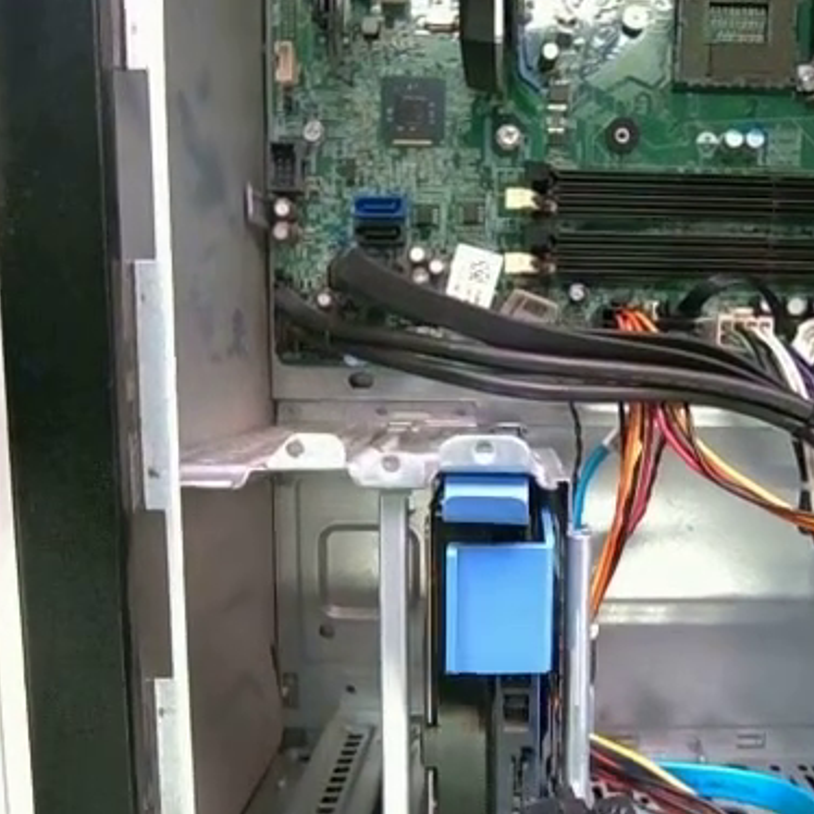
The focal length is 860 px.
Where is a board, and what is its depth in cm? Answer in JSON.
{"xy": [377, 103], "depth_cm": 29.2}
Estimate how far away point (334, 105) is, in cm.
29.2
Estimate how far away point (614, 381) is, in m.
0.242
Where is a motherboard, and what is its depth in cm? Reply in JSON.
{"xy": [569, 129], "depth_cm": 29.5}
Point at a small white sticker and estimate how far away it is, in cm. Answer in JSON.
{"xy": [473, 277], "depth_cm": 23.3}
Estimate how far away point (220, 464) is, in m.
0.176
